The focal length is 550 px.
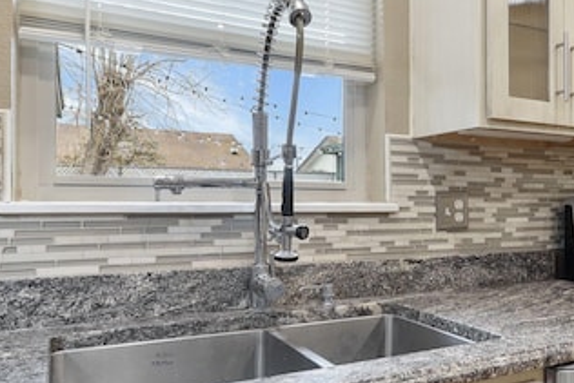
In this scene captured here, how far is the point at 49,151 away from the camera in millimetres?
1410

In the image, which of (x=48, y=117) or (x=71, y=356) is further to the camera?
(x=48, y=117)

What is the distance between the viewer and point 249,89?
1584 mm

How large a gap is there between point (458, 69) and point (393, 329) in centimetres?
72

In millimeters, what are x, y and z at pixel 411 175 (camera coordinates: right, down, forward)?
(385, -50, 1641)

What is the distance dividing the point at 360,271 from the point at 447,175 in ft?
1.42

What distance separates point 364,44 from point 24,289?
1100 mm

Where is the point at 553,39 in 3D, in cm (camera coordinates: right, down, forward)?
(74, -43, 144)

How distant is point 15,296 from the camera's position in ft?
4.11

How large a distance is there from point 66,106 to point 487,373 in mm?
1143

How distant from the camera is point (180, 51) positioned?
1.48 metres

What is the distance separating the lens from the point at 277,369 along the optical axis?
1288 millimetres

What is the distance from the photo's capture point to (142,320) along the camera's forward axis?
1323 millimetres

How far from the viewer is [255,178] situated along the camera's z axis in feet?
4.56

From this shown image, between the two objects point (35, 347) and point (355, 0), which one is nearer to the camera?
point (35, 347)

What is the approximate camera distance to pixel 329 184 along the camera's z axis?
165cm

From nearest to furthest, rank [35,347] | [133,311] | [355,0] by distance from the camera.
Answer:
[35,347], [133,311], [355,0]

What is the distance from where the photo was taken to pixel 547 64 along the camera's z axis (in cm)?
145

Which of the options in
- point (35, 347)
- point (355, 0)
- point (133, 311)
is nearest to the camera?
point (35, 347)

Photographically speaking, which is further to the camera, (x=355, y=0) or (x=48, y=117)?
(x=355, y=0)

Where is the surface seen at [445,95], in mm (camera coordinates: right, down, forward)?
(451, -272, 1503)

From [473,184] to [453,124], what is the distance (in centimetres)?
32

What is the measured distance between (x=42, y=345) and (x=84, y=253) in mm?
244
